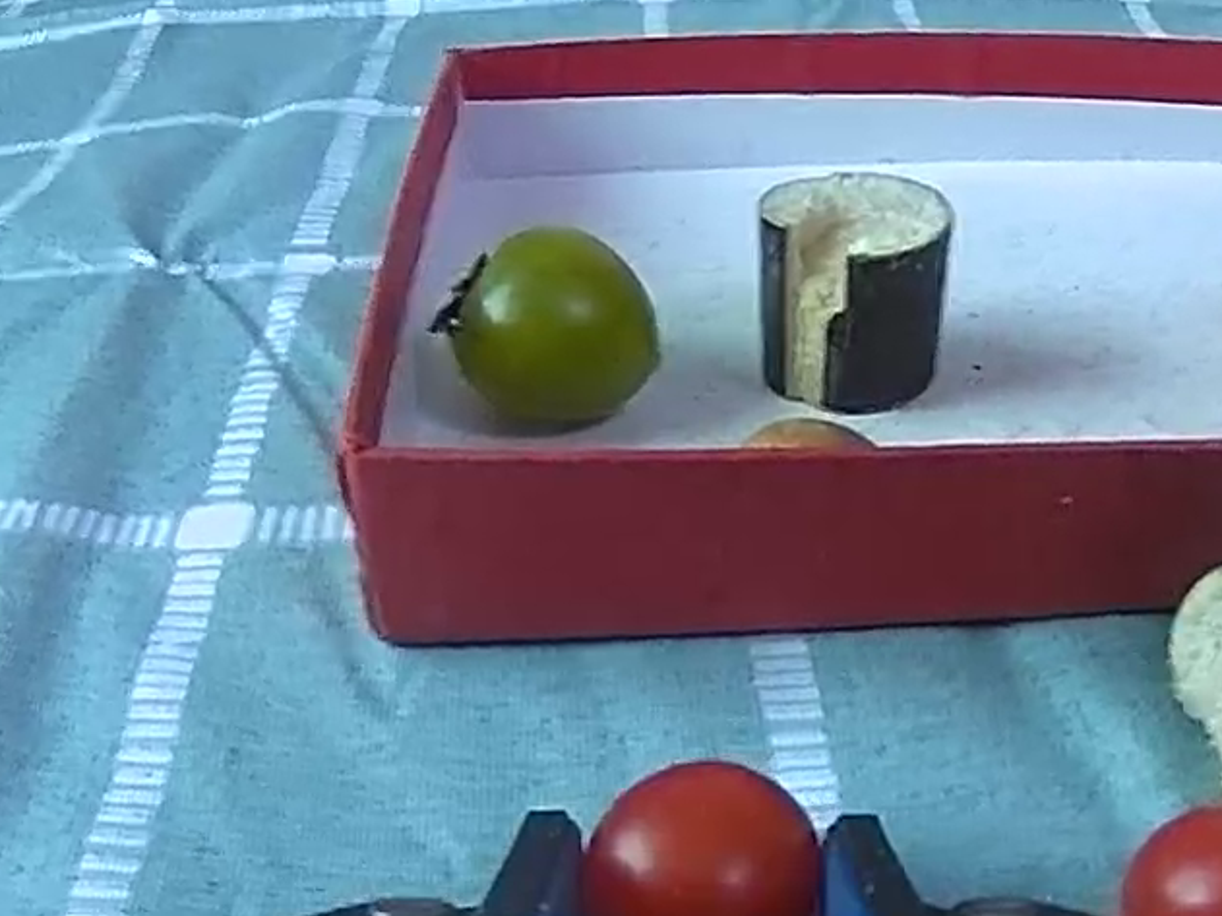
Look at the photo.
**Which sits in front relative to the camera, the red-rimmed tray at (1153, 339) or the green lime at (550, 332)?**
green lime

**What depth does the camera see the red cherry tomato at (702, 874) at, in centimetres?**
14.3

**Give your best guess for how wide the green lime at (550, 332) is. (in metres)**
0.035

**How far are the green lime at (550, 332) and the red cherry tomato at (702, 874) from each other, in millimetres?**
127

